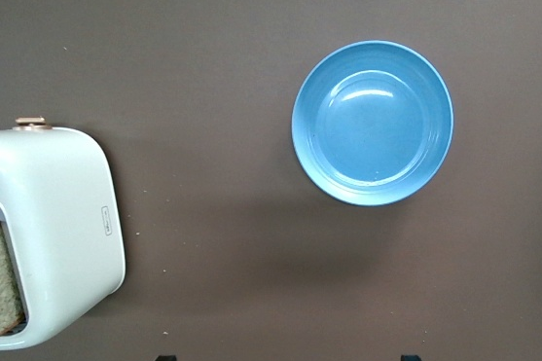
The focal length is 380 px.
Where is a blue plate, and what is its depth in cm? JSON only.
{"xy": [374, 123], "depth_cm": 48.2}
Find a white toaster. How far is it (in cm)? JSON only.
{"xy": [58, 235], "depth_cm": 39.2}
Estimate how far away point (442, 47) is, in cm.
46.2
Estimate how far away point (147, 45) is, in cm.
46.6
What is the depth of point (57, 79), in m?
0.48
